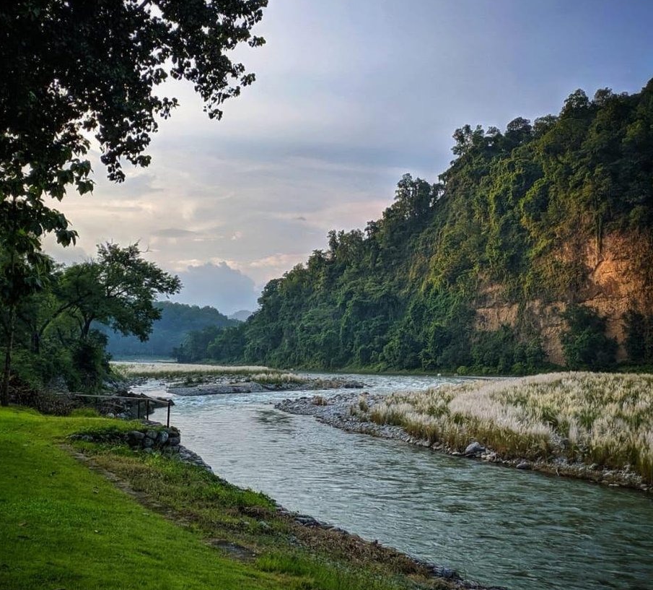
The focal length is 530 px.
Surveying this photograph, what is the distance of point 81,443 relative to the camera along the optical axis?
15.7 metres

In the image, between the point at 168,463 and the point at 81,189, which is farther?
the point at 168,463

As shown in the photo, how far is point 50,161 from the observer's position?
30.9ft

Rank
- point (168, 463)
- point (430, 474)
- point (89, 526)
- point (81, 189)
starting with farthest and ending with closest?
point (430, 474) → point (168, 463) → point (81, 189) → point (89, 526)

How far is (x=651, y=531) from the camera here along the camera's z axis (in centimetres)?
1242

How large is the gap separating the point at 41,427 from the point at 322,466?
32.9 feet

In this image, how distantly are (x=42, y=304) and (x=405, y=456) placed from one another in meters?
30.2

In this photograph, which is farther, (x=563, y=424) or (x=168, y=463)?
(x=563, y=424)

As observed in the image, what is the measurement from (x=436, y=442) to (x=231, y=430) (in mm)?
11255

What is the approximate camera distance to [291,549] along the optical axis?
28.9 ft

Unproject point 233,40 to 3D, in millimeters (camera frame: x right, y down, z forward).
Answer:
(-1873, -5047, 10583)

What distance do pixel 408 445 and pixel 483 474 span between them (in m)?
6.35

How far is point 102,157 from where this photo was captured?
10385mm

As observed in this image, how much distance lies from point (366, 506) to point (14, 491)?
29.2 feet

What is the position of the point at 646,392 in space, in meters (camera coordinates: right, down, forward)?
(14.89, 4.59, 25.13)

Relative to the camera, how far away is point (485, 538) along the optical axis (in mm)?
11957

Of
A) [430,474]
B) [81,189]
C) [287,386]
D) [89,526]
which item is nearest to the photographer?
[89,526]

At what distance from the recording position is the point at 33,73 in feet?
26.2

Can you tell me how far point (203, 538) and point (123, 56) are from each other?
27.9 ft

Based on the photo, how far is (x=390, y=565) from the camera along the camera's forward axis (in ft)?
30.8

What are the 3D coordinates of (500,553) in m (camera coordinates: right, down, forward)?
(3.63, 5.43, 11.02)

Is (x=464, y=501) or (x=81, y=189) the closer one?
(x=81, y=189)

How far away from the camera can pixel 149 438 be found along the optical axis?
17476mm
